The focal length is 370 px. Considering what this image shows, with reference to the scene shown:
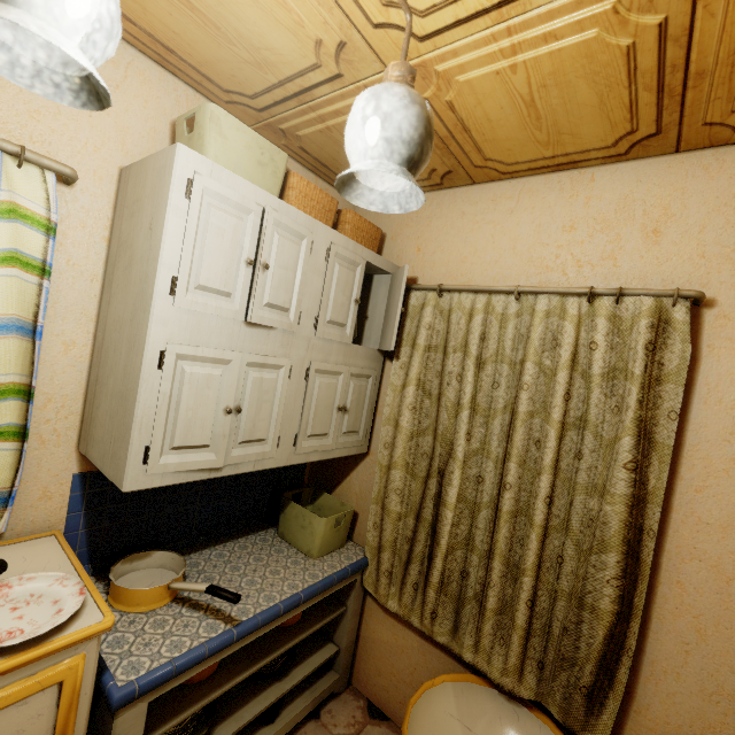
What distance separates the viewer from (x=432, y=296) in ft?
6.38

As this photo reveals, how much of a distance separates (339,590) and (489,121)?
244cm

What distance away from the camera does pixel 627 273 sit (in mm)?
1521

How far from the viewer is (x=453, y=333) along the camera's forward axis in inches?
74.0

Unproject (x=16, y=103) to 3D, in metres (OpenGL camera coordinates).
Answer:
(-1.13, 0.85, -1.19)

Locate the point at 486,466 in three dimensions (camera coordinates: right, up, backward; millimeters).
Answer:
(563, -471, -1741)

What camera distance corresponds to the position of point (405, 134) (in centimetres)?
73

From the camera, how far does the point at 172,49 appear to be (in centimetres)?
138

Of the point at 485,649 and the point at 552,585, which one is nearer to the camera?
the point at 552,585

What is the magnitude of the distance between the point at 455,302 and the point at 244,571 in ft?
5.48

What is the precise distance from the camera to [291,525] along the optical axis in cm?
206

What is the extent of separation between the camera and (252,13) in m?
1.16

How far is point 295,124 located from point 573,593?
2.32 metres

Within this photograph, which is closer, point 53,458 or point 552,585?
point 53,458

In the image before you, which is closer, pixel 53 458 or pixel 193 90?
pixel 53 458

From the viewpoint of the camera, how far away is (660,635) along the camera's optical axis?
1366 mm

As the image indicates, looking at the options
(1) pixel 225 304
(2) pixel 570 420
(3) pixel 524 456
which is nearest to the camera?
(1) pixel 225 304

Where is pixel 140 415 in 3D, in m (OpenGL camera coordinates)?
(-0.73, -0.15, -1.18)

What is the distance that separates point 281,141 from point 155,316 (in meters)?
1.25

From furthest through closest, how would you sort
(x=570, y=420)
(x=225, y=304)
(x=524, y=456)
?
(x=524, y=456)
(x=570, y=420)
(x=225, y=304)

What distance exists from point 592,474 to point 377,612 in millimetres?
1447

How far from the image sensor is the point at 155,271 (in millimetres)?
1161

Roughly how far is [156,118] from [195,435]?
1.29 meters
